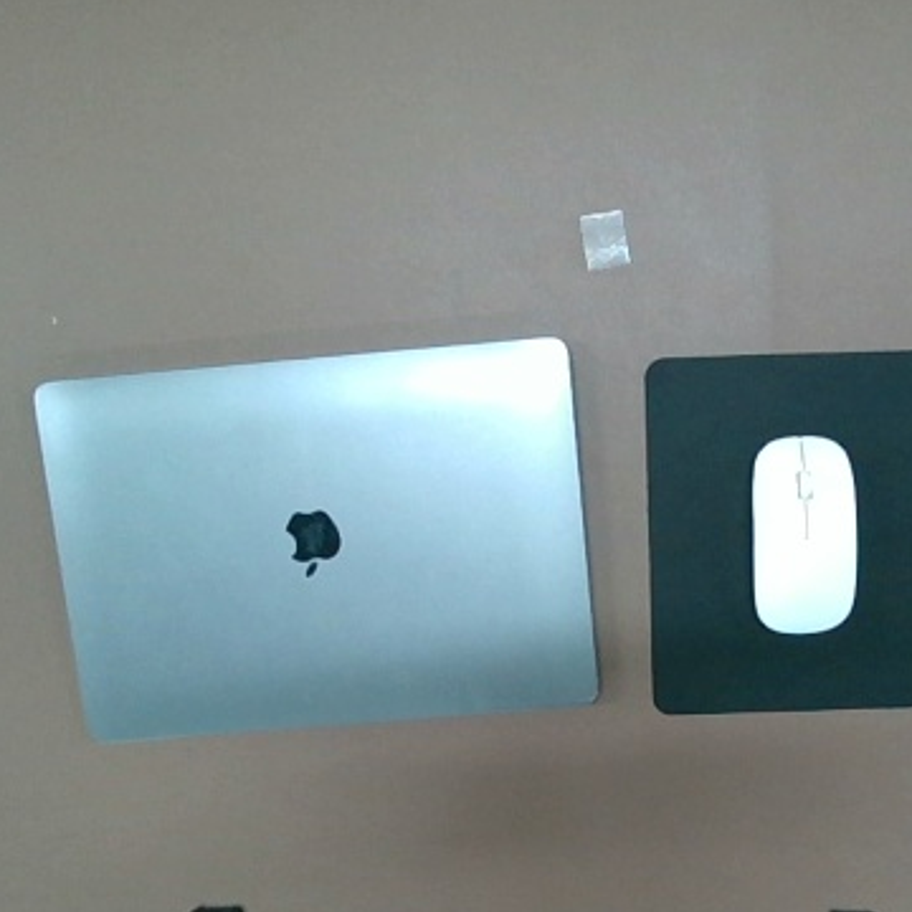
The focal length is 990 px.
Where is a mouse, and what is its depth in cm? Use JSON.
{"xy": [804, 490], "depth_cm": 56.1}
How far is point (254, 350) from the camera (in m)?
0.55
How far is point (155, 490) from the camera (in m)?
0.55
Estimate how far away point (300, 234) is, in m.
0.54
